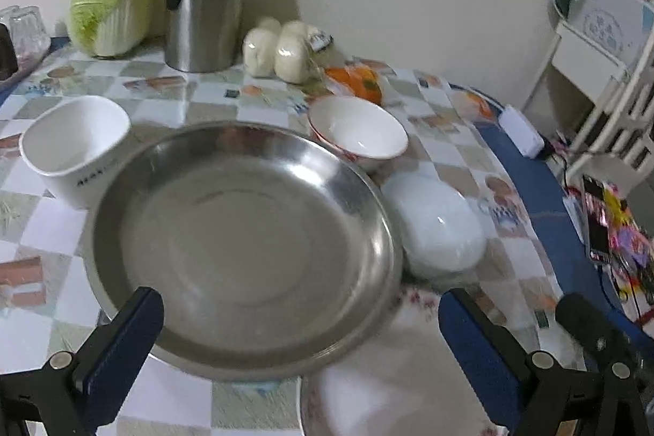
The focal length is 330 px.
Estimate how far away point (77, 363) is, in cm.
6.1
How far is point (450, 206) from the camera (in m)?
0.313
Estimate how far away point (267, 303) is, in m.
0.226
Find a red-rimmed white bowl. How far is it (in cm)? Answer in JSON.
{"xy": [352, 126], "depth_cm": 39.1}
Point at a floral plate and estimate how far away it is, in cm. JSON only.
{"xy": [397, 427], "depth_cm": 19.1}
